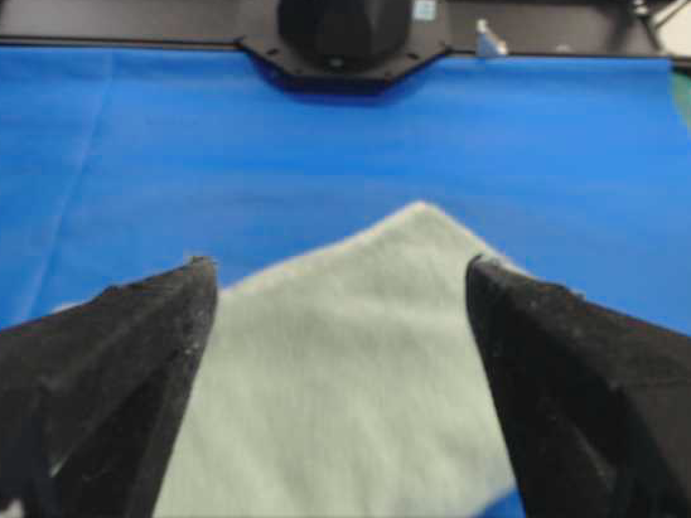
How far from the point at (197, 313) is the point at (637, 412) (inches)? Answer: Approximately 3.3 inches.
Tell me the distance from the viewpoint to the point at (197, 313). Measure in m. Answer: I'd say 0.149 meters.
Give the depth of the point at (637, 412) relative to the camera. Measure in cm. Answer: 9.2 centimeters.
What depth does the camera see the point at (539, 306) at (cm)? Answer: The depth is 12.8 centimeters.
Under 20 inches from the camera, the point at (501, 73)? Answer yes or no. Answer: No.
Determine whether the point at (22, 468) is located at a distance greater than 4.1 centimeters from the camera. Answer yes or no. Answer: Yes.
